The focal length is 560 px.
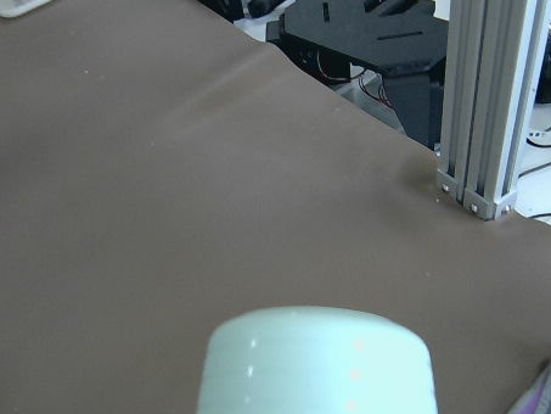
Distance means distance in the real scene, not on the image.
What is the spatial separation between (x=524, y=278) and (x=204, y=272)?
27.4 centimetres

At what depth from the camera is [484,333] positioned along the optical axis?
436mm

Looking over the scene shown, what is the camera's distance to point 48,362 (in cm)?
48.1

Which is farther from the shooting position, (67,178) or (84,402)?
(67,178)

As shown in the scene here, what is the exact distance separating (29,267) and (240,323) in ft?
1.658

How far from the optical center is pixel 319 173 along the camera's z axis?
0.585m

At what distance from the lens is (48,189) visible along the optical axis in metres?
0.642

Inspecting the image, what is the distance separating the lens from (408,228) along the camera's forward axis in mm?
516

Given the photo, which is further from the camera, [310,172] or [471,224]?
[310,172]

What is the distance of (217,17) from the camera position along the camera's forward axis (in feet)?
2.787

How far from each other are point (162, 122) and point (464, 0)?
40.0 cm

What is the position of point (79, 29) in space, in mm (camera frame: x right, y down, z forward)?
(-316, -285, 902)

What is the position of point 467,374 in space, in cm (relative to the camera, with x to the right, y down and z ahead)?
(14.1, 12.3, 41.6)

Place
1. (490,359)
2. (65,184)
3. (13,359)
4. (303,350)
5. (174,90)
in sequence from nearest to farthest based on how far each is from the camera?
(303,350), (490,359), (13,359), (65,184), (174,90)

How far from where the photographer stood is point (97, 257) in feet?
1.825

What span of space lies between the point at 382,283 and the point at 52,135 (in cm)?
47.1

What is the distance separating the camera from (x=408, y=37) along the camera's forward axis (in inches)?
27.19

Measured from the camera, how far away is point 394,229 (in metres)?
0.518

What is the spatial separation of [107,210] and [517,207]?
17.96 inches

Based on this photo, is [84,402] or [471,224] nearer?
[84,402]

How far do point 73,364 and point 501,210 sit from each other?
0.393 metres

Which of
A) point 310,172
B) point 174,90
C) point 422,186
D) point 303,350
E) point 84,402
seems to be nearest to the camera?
point 303,350

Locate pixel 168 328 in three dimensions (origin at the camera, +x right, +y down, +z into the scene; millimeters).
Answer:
(-93, 106, 485)
